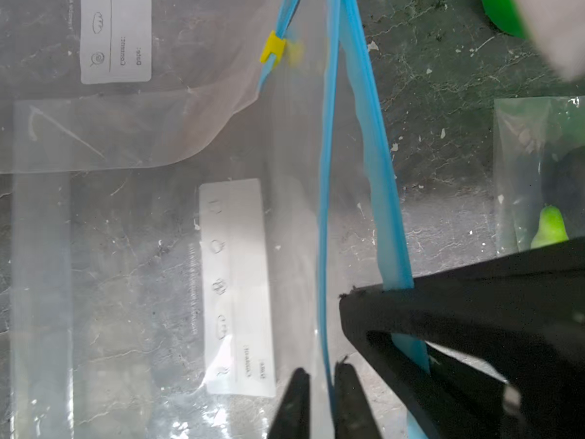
| the surface at (225, 220) observed depth | 24.2 cm. |
| the surface at (495, 133) depth estimate | 22.7 cm. |
| camera depth of the surface at (56, 2) | 25.6 cm. |
| depth to the surface at (70, 201) | 25.2 cm. |
| camera range to the surface at (64, 302) | 25.1 cm. |
